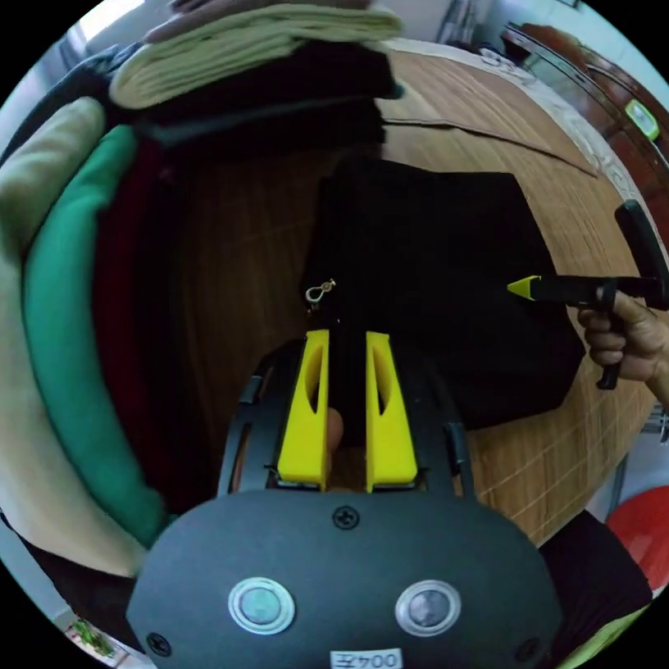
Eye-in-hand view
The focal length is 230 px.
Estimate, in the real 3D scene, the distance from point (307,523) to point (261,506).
0.5in
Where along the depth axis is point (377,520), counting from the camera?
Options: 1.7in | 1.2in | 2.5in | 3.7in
1.7in
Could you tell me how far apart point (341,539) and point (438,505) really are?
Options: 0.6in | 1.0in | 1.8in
1.0in
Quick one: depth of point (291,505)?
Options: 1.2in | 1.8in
1.8in
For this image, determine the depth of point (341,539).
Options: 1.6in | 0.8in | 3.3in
1.6in
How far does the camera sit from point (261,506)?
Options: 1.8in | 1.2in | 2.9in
1.8in
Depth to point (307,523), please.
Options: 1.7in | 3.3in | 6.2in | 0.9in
1.7in
